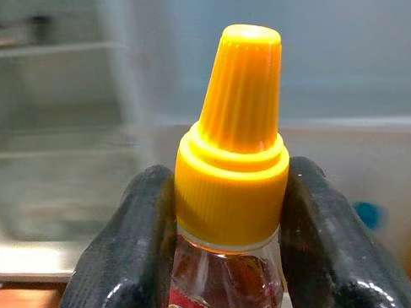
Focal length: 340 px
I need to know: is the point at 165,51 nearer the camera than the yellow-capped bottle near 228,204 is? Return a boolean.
false
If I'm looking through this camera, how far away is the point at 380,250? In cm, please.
6.2
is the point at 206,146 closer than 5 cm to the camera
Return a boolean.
false
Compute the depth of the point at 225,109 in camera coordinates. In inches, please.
2.8
